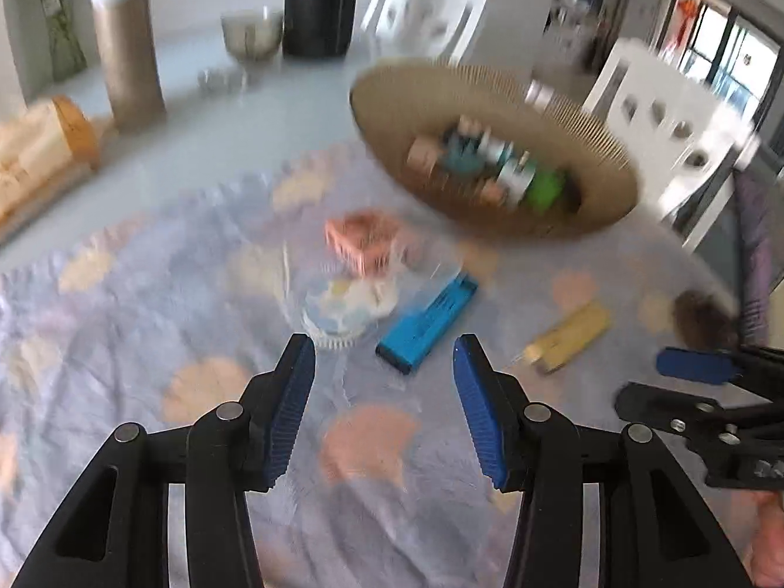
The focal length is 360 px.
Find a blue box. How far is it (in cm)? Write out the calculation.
Position in the image: (429, 317)
Opposite edges: (414, 308), (446, 332)
Size in pixels = √((446 − 414)² + (332 − 308)²) = 40 px
Real size ≈ 2.4 cm
Distance from the camera = focal length × real size ÷ size in pixels = 360 × 2.4 ÷ 40 = 21.6 cm
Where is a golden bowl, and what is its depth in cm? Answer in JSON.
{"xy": [590, 153], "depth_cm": 31.9}
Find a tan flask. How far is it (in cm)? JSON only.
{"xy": [127, 47], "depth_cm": 27.2}
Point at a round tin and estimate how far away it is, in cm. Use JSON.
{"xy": [344, 311], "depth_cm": 20.5}
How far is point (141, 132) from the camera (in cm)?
34.3
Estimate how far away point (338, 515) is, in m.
0.139
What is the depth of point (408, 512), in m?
0.144
